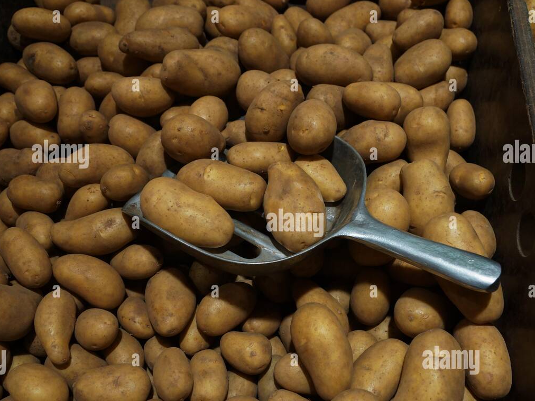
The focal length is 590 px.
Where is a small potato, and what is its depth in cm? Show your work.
Location: (322, 348)
Edge pixels: (306, 304), (338, 393)
Size in pixels = sqrt((338 - 306)^2 + (393 - 304)^2) = 95 px
True size ≈ 7.5 cm
Depth = focal length * true size / size in pixels = 590 * 7.5 / 95 = 46.6 cm
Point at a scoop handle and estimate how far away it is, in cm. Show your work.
Location: (425, 253)
Edge pixels: (347, 225), (498, 281)
Size in pixels = sqrt((498 - 347)^2 + (281 - 225)^2) = 161 px
True size ≈ 12.2 cm
Depth = focal length * true size / size in pixels = 590 * 12.2 / 161 = 44.7 cm
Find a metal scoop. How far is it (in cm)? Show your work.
Location: (340, 227)
Edge pixels: (123, 211), (500, 266)
Size in pixels = sqrt((500 - 123)^2 + (266 - 211)^2) = 381 px
True size ≈ 31.2 cm
Depth = focal length * true size / size in pixels = 590 * 31.2 / 381 = 48.3 cm
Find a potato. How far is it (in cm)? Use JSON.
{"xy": [421, 399], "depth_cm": 43.9}
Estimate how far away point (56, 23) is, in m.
0.660
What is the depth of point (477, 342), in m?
0.468
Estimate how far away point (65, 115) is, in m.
0.618
